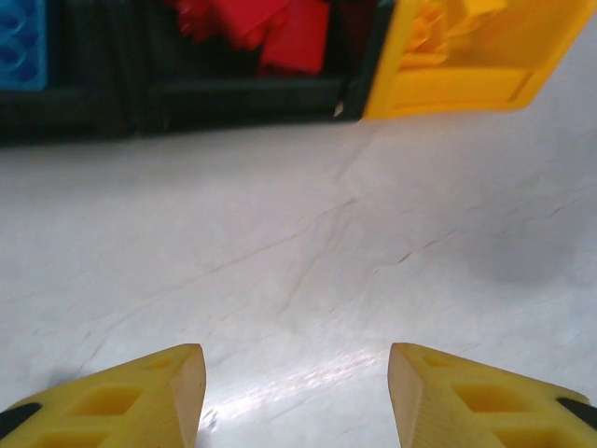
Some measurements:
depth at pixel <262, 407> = 22 cm
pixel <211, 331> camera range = 22 cm
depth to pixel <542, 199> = 28 cm
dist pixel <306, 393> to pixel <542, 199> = 23 cm
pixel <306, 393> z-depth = 23 cm
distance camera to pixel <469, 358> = 26 cm
